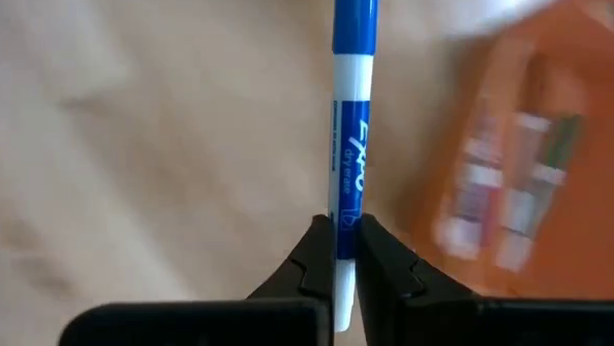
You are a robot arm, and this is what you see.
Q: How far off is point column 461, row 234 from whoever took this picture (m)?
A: 0.252 m
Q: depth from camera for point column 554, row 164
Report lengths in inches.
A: 9.7 in
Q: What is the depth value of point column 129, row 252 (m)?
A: 0.190 m
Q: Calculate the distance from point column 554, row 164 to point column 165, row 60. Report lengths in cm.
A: 27.7 cm
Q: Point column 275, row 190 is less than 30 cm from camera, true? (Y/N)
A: Y
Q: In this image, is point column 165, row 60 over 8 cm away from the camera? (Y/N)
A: Y
